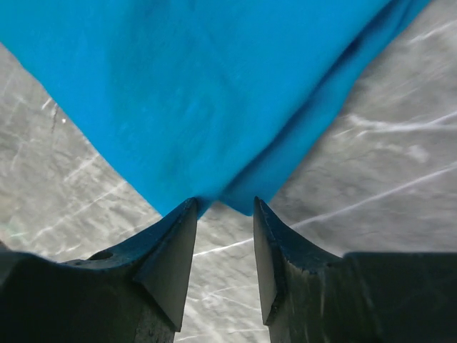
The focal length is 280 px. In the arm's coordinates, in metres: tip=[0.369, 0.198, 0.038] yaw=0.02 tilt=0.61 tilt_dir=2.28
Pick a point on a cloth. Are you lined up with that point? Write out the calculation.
Cloth: pixel (203, 98)
Where the gripper would land if lowered straight down: (233, 194)
Error right in the image: about -0.014 m
Error up in the image: about 0.054 m
Image right, in the arm's axes = (cos(yaw), sin(yaw)) = (cos(0.02), sin(0.02)) = (1.000, 0.020)
Image up, in the arm's axes = (-sin(yaw), cos(yaw)) = (-0.020, 1.000)
Move = error right * image right + error up * image up = -0.014 * (1.000, 0.020) + 0.054 * (-0.020, 1.000) = (-0.015, 0.054) m
Goal = tip + move = (0.369, 0.198) + (-0.015, 0.054) = (0.354, 0.252) m
Length of the move = sqrt((-0.015)^2 + 0.054^2) = 0.056 m
Lined up (within 0.02 m)? 0.056 >= 0.02, so no
